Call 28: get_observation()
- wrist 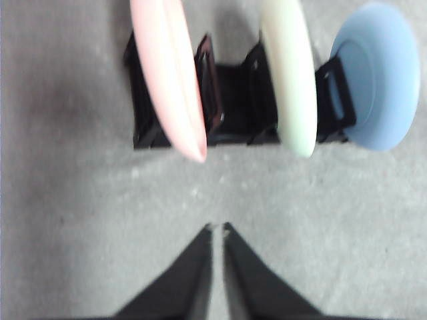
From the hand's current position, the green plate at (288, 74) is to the right.
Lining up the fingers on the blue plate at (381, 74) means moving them 199 mm to the right and 39 mm up.
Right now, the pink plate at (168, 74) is 132 mm from the gripper tips.
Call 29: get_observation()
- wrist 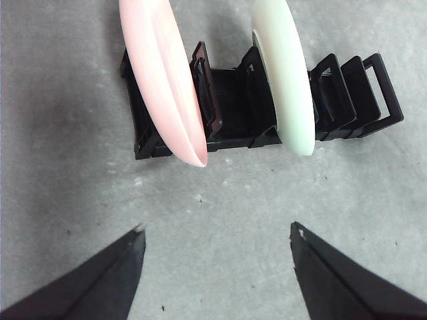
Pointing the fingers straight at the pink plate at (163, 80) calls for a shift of 40 mm to the left and 49 mm up.
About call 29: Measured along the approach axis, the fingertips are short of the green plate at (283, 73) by 194 mm.
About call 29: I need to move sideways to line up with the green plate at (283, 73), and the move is 61 mm to the right.
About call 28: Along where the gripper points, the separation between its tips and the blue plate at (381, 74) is 283 mm.
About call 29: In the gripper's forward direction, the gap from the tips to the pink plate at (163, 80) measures 116 mm.
